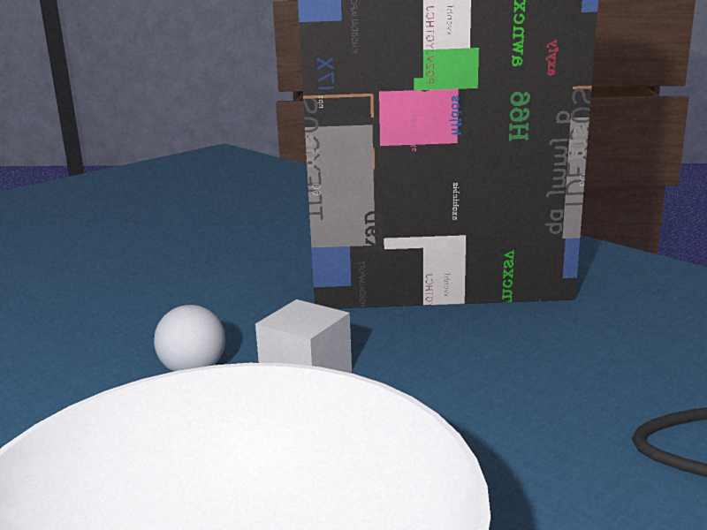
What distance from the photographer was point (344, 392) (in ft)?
1.18

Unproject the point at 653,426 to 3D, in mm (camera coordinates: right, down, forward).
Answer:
(156, 84, 417)

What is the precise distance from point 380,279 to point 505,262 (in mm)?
89

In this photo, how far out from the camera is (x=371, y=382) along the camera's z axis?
13.83 inches

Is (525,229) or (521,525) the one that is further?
(525,229)

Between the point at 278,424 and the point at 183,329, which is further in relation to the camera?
the point at 183,329

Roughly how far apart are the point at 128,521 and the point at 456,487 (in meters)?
0.14

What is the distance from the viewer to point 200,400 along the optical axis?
0.37m

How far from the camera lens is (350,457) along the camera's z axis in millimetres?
355

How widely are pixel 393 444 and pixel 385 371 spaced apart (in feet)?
0.48

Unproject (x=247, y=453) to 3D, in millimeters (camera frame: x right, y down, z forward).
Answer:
(-49, 87, 368)

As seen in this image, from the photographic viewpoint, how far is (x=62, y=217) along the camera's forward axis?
0.80 metres

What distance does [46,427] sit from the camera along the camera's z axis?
329 millimetres

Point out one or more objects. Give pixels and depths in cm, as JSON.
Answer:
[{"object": "cube", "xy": [306, 336], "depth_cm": 44.9}, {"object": "ball", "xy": [189, 338], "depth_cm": 47.0}]

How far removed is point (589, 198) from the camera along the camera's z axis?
4.765 feet

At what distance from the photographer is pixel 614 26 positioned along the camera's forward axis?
4.252 feet

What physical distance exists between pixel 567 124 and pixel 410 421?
27.7 cm

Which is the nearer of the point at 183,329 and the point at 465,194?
the point at 183,329
